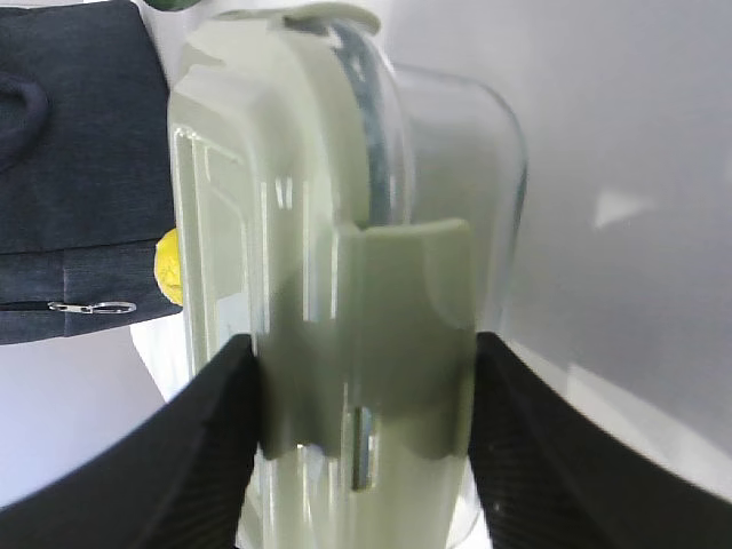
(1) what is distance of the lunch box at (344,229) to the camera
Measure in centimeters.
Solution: Approximately 8.8 cm.
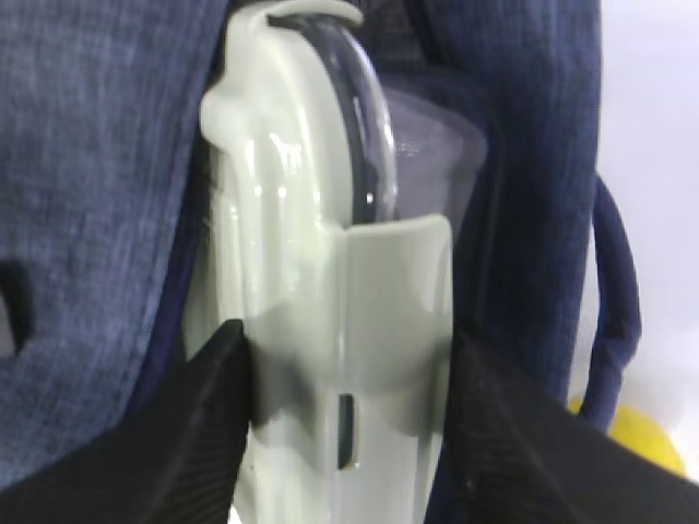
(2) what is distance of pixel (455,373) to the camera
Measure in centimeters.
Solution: Approximately 10.2 cm.
